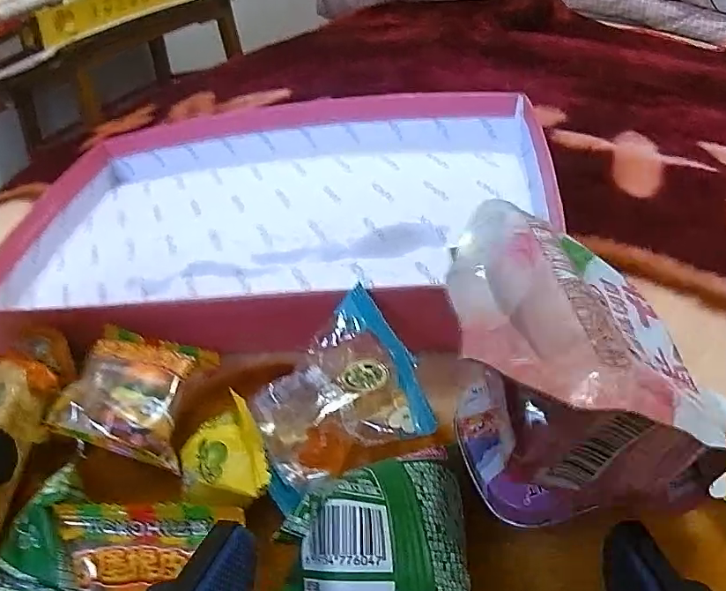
**Is it the point at (707,140) or the point at (40,69) that's closer to the camera?**
the point at (707,140)

**Is the point at (367,201) further away from the camera than the point at (375,114)? Yes or no?**
no

**Let me know the depth of the point at (207,576).**
around 8.4 cm

**Depth reading at the point at (208,573)?**
around 8.5 cm

**please estimate depth for the point at (398,164)**
around 29.9 cm

